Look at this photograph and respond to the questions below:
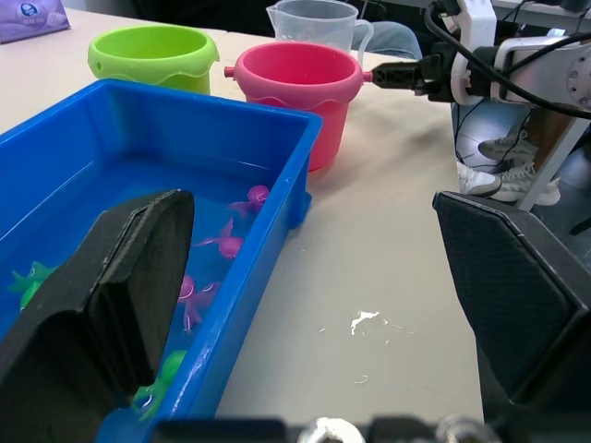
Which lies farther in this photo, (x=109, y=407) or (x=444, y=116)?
(x=444, y=116)

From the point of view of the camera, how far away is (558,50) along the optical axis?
28.4 cm

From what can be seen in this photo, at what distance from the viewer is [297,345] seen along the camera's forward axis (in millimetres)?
217

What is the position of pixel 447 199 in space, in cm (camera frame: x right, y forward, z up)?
(3.9, 9.2, 0.5)

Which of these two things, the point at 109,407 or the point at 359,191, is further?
the point at 359,191

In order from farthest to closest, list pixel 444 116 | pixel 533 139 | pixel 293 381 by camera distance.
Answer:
1. pixel 533 139
2. pixel 444 116
3. pixel 293 381

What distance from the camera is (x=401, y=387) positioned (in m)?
0.20

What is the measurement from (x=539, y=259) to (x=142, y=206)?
7.4cm

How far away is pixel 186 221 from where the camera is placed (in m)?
0.09

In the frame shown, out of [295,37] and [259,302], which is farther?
[295,37]

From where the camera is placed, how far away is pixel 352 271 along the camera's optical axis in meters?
0.26

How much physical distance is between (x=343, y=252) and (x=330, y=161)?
11.6cm

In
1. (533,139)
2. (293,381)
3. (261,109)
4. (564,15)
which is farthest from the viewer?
(533,139)

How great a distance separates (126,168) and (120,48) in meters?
0.13

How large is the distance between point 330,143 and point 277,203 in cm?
15.4

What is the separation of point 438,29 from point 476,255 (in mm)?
339

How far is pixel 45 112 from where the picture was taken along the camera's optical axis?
25.5cm

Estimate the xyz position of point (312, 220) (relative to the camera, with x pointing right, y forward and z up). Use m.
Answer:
(0.015, 0.305, 0.001)

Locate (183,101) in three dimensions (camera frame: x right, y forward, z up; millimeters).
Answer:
(-90, 293, 97)

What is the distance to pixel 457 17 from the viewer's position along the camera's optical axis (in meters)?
0.34

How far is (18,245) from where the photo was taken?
239 mm

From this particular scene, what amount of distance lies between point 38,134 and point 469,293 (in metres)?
0.28

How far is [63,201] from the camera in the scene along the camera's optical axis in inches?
10.72
